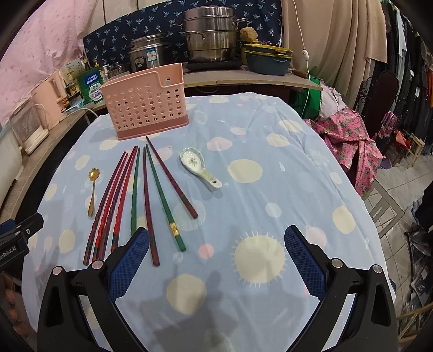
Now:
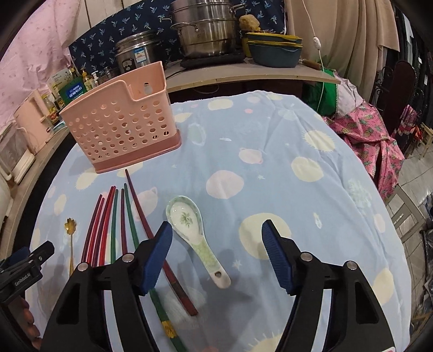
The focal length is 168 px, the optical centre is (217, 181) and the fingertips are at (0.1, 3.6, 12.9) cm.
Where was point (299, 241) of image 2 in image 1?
[268, 175]
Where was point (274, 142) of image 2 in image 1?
[256, 124]
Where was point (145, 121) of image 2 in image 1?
[166, 103]
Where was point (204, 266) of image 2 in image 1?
[204, 183]
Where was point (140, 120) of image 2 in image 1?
[163, 101]
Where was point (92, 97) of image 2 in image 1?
[130, 80]
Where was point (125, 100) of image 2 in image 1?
[155, 85]
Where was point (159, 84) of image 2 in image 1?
[179, 78]
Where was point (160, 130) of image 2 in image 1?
[175, 110]
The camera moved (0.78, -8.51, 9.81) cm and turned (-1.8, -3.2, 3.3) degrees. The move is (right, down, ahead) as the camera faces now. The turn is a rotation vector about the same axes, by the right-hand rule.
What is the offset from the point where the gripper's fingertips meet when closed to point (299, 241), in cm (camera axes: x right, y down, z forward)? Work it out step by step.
Match in image 1: (268, 175)
Lens distortion: too large to triangulate
Depth by eye ≈ 15.5 cm
Right of the camera ≈ 8.7 cm
Down from the camera ≈ 6.3 cm
Offset = (right, down, depth) - fingertips = (8.7, 6.3, 15.5) - (0.1, 3.6, 12.9) = (8.6, 2.7, 2.6) cm
If I closed now, would that point be between the fingertips? no
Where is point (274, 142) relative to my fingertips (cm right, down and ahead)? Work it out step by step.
Match in image 1: (256, 124)
Lens distortion: too large to triangulate
Depth by eye ≈ 26.2 cm
Right of the camera ≈ 9.5 cm
Down from the camera ≈ -6.6 cm
Offset = (right, down, depth) - fingertips = (9.5, -6.6, 26.2) - (0.1, 3.6, 12.9) = (9.4, -10.2, 13.3) cm
If I closed now, would that point be between the fingertips? no
